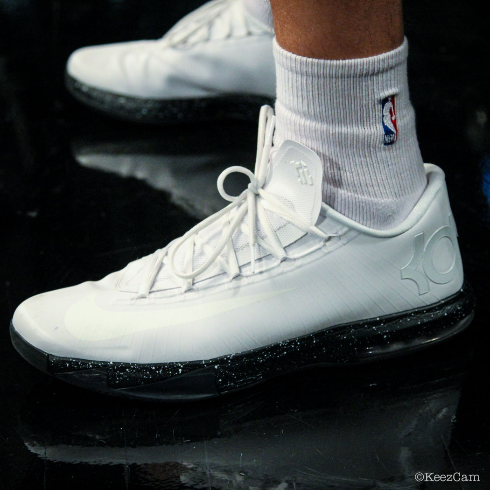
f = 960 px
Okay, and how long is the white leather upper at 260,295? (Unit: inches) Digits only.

11.9

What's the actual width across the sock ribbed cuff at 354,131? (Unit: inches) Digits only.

3.7

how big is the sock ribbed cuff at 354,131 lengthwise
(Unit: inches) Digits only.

5.7

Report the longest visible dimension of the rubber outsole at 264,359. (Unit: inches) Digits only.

11.9

